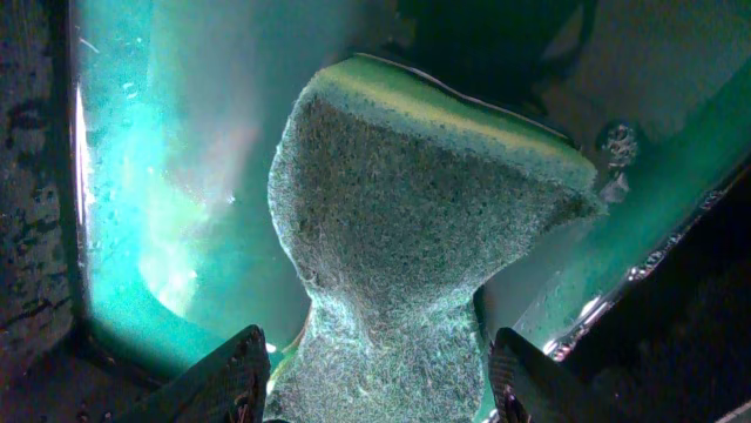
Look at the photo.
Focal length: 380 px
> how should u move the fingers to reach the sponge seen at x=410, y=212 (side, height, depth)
0.007 m right, 0.038 m up, 0.000 m back
